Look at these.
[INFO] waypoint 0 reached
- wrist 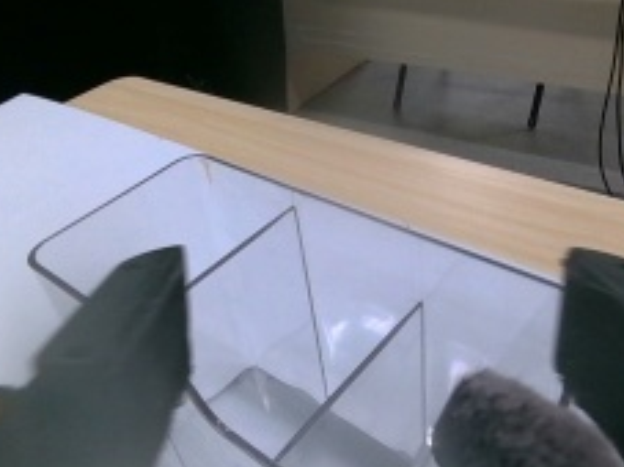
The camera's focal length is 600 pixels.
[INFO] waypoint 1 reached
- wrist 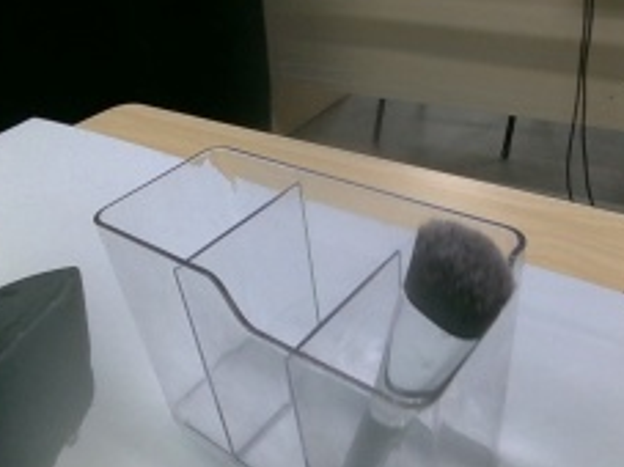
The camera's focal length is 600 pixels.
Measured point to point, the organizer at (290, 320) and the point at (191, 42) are 1.27 m apart.
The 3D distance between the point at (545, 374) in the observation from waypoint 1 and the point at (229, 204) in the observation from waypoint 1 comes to 0.15 m.
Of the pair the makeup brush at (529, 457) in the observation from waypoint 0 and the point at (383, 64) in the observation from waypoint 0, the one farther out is the point at (383, 64) in the observation from waypoint 0.
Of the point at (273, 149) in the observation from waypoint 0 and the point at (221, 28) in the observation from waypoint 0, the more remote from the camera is the point at (221, 28) in the observation from waypoint 0.
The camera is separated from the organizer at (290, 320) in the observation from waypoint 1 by 0.24 m.
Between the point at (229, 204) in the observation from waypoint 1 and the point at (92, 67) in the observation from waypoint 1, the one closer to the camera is the point at (229, 204) in the observation from waypoint 1.
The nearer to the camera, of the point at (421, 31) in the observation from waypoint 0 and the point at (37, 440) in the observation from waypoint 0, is the point at (37, 440) in the observation from waypoint 0.
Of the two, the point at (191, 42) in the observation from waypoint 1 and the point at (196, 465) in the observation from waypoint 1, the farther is the point at (191, 42) in the observation from waypoint 1.
